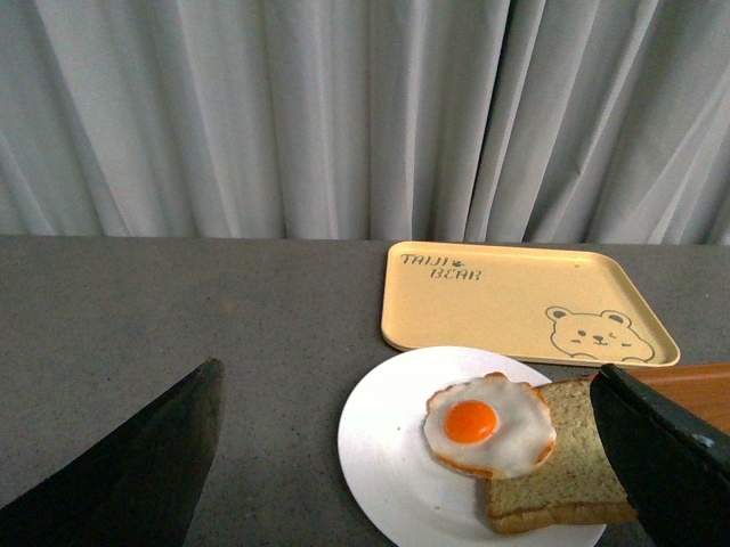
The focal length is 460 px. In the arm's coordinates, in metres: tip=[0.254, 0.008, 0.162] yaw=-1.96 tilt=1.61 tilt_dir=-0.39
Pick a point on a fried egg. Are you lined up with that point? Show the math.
Fried egg: pixel (487, 427)
Spot straight below the gripper: below the picture
Error right in the picture ≈ 0.093 m
Error up in the picture ≈ 0.174 m
Picture right, in the arm's axes = (cos(yaw), sin(yaw)) = (cos(-1.96), sin(-1.96)) = (-0.379, -0.925)
Picture up, in the arm's axes = (-sin(yaw), cos(yaw)) = (0.925, -0.379)
Move = error right · picture right + error up · picture up = 0.093 · (-0.379, -0.925) + 0.174 · (0.925, -0.379) = (0.126, -0.152) m
Target = tip + move = (0.254, 0.008) + (0.126, -0.152) = (0.380, -0.144) m
Length of the move = √(0.126² + (-0.152)²) = 0.197 m
Lined up (within 0.02 m)? 0.197 ≥ 0.02, so no
